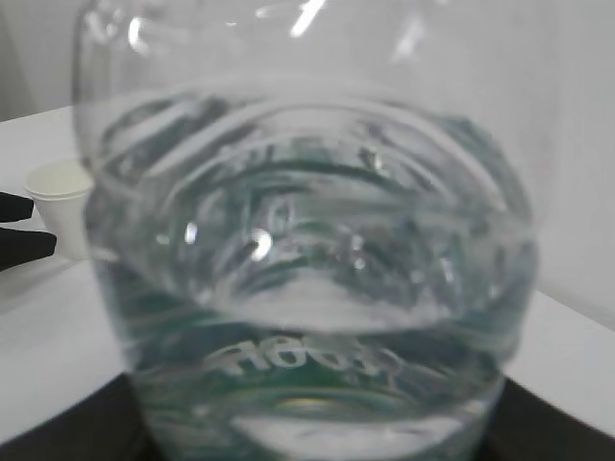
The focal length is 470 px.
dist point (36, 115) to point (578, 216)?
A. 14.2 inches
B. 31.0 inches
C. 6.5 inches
B. 31.0 inches
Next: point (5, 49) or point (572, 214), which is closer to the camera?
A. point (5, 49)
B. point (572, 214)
B. point (572, 214)
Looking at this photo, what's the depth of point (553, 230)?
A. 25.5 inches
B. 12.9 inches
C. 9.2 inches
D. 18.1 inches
D. 18.1 inches
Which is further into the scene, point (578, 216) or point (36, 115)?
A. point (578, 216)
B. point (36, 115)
B. point (36, 115)
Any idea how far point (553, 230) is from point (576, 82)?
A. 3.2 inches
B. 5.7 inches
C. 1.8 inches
B. 5.7 inches
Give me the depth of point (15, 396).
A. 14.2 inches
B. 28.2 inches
A. 14.2 inches
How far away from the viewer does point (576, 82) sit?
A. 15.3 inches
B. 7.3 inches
A. 15.3 inches
